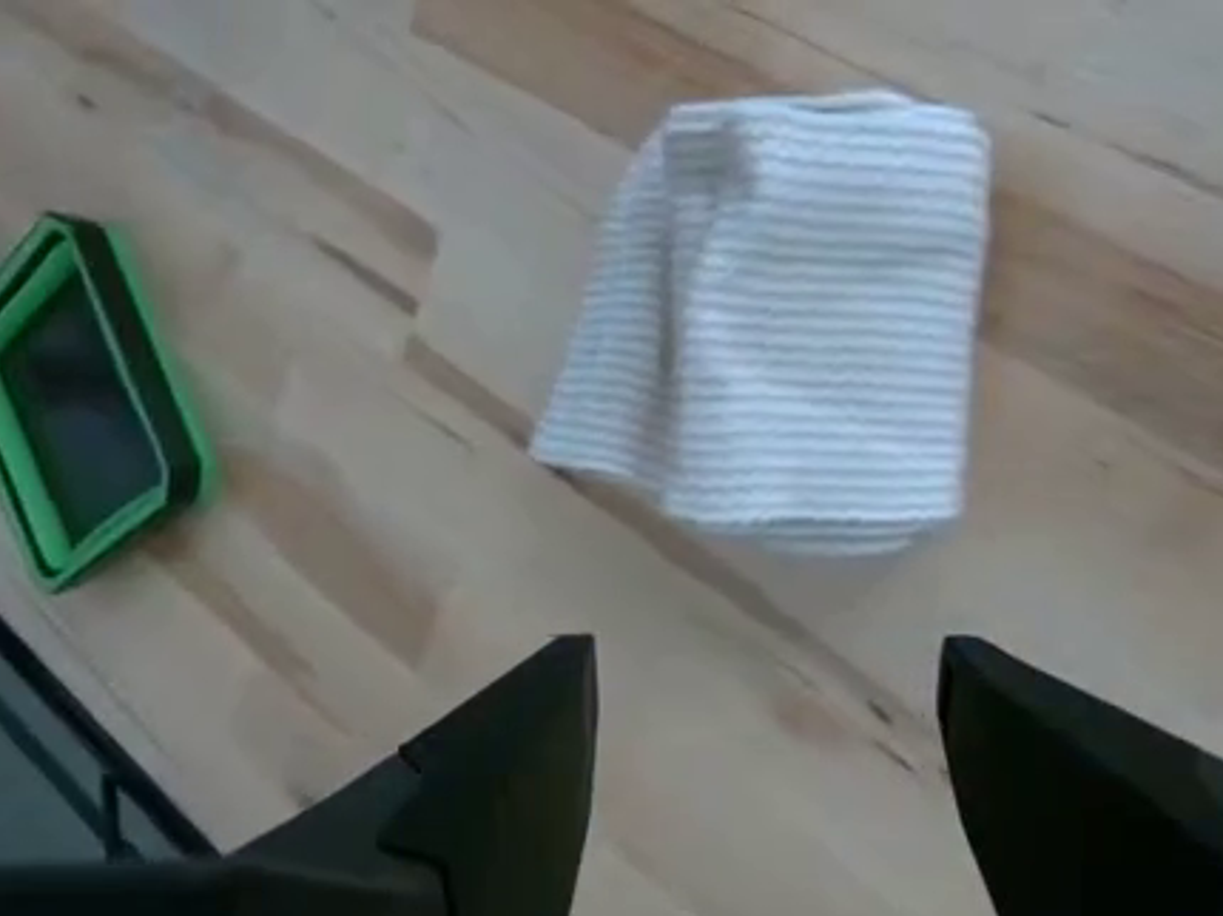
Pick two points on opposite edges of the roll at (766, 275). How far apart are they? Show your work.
True size ~ 8.2 cm
Endpoints: (742, 533), (784, 94)
Size in the image = sqrt((784 - 742)**2 + (533 - 94)**2) = 441 px
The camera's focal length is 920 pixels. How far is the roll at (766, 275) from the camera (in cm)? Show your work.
Depth = focal length * true size / size in the image = 920 * 8.2 / 441 = 17.1 cm
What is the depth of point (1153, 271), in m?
0.182
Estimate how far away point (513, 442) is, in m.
0.264
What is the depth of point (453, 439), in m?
0.275
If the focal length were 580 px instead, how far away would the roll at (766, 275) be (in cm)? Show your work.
Depth = focal length * true size / size in the image = 580 * 8.2 / 441 = 10.8 cm
